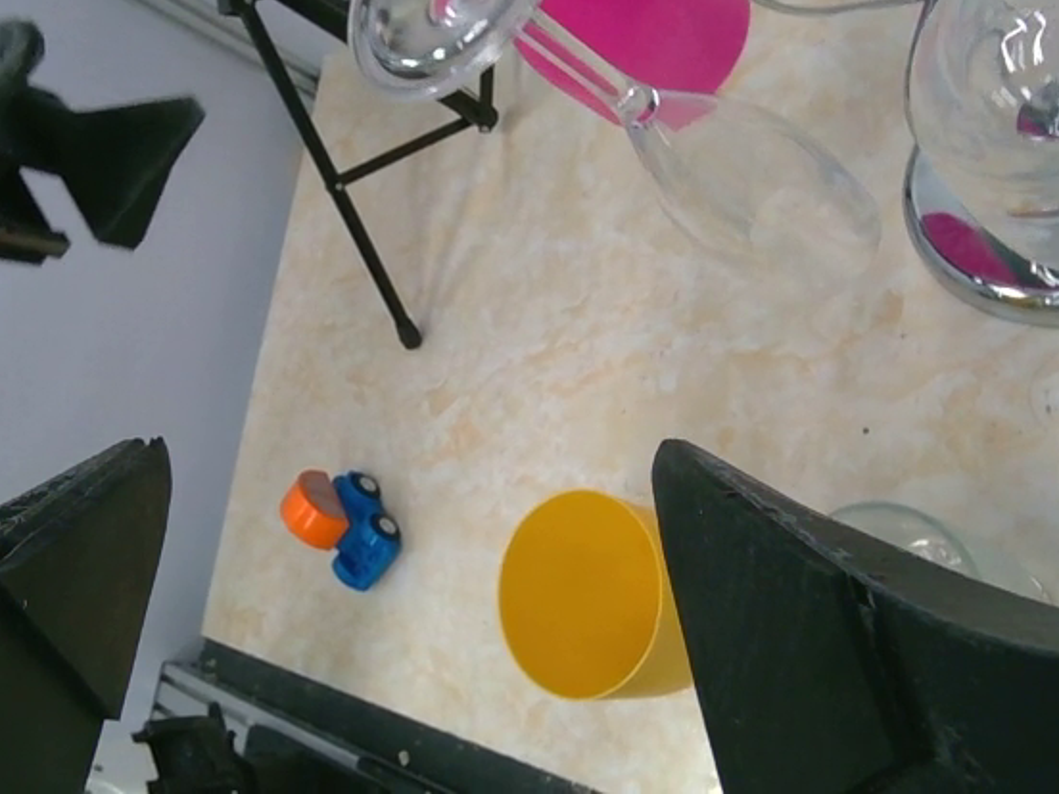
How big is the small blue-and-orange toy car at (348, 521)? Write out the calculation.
Actual span ≈ 10.3 cm
Edges: (301, 473), (390, 563)
Span in pixels = √((390 − 301)² + (563 − 473)²) = 127 px
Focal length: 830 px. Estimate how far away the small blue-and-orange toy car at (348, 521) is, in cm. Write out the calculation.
Distance = focal length × actual span / span in pixels = 830 × 10.3 / 127 = 67.3 cm
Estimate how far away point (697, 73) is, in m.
0.325
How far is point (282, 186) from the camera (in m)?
1.060
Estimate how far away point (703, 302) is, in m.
0.521
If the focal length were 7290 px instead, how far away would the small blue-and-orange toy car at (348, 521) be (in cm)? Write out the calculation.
Distance = focal length × actual span / span in pixels = 7290 × 10.3 / 127 = 591.2 cm
